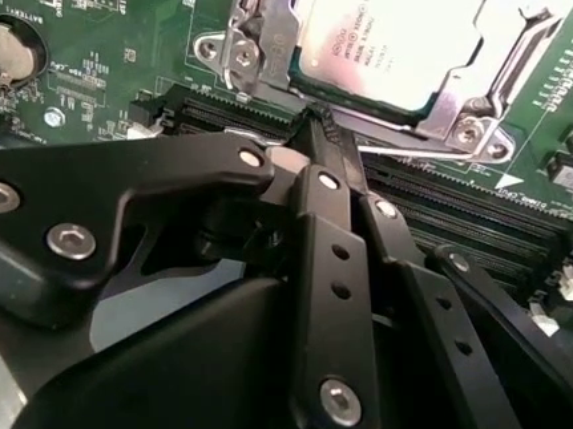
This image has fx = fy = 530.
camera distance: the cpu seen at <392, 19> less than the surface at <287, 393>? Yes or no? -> no
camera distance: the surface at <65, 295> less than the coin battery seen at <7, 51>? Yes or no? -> yes
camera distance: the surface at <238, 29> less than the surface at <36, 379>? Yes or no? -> no
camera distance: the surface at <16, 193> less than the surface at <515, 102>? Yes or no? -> yes
